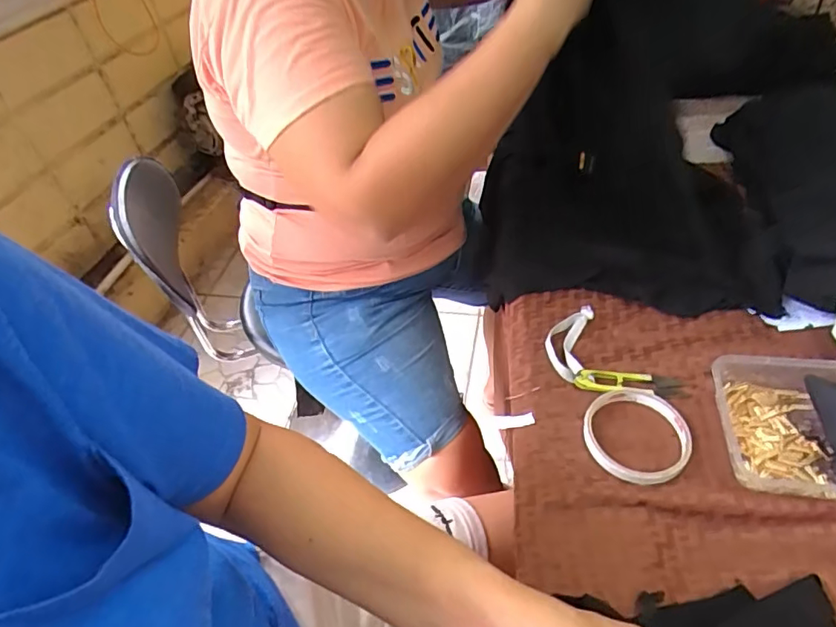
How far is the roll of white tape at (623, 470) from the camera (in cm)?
44.3
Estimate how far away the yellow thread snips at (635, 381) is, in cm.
48.2
